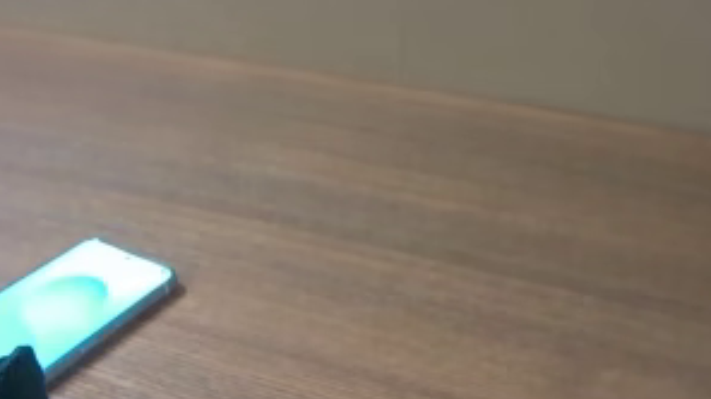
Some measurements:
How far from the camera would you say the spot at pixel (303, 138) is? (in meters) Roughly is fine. 0.58
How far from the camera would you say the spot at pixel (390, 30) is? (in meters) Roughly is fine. 0.65
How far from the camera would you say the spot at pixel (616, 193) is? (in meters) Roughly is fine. 0.51
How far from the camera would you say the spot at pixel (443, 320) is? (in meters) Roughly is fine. 0.40
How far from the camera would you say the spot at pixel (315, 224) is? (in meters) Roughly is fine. 0.48
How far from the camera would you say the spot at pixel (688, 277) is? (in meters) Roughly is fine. 0.43
